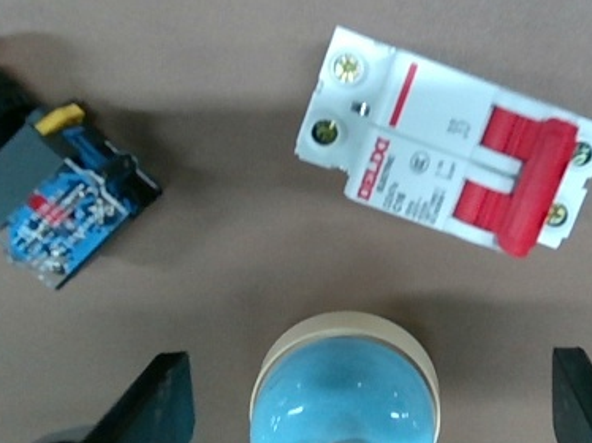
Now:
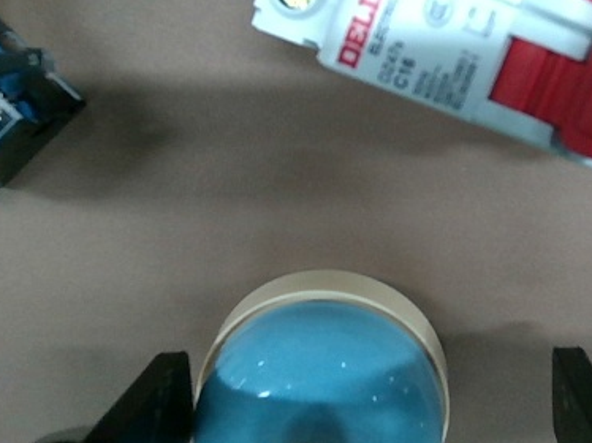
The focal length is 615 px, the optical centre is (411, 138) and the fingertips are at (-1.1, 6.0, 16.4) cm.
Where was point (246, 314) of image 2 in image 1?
[285, 347]
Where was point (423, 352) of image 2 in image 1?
[419, 372]
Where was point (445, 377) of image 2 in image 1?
[436, 387]
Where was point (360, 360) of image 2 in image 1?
[372, 381]
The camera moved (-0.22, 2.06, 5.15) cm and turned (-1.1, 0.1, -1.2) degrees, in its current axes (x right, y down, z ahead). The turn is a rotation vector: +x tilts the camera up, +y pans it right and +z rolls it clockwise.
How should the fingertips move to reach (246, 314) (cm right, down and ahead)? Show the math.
Same point in image 1: (285, 347)
Lens distortion: small
Corrected for the turn = (285, 347) rotated by (1.1, -0.1, 1.2) degrees = (280, 331)
Parallax in x = 280 - 246 = 34 px
Pixels from centre = 280 - 411 = -131 px
Depth = (focal length * move right - pixels from centre * move ahead) / parallax = (615 * (-0.22) - (-131) * 5.15) / 34 = (-135.3 - (-674.65)) / 34 = 539.35 / 34 = 15.9 cm
Right of the camera = (x - centre x) * depth / focal length = (246 - 411) * 15.9 / 615 = -4.3 cm
Down from the camera = (y - centre y) * depth / focal length = (314 - 138) * 15.9 / 615 = 4.6 cm
From the fingertips = (right, down, depth) - fingertips = (-4.3, 4.6, 15.9) - (-1.1, 6.0, 16.4) = (-3.2, -1.4, -0.5) cm
Between the fingers? maybe
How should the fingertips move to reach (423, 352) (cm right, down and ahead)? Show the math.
Same point in image 1: (419, 372)
Lens distortion: small
Corrected for the turn = (419, 372) rotated by (1.1, -0.1, 1.2) degrees = (413, 359)
Parallax in x = 413 - 423 = -10 px
Pixels from centre = 413 - 411 = 2 px
Depth = (focal length * move right - pixels from centre * move ahead) / parallax = (615 * (-0.22) - 2 * 5.15) / (-10) = (-135.3 - 10.3) / (-10) = -145.6 / (-10) = 14.6 cm
Right of the camera = (x - centre x) * depth / focal length = (423 - 411) * 14.6 / 615 = 0.3 cm
Down from the camera = (y - centre y) * depth / focal length = (352 - 138) * 14.6 / 615 = 5.1 cm
From the fingertips = (right, down, depth) - fingertips = (0.3, 5.1, 14.6) - (-1.1, 6.0, 16.4) = (1.4, -0.9, -1.8) cm
Between the fingers? maybe
